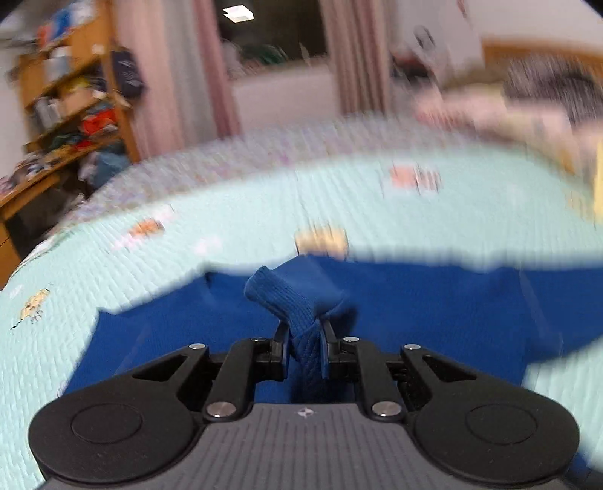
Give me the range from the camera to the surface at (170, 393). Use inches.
It's roughly 2.4 in from the lens.
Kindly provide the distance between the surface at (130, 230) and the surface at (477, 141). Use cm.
Roughly 108.4 cm in a straight line.
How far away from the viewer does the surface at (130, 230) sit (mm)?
Roughly 559 mm from the viewpoint.
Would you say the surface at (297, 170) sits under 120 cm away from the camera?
Yes.
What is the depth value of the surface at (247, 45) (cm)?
That's 202.7 cm.
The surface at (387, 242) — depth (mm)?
It's about 372 mm away.
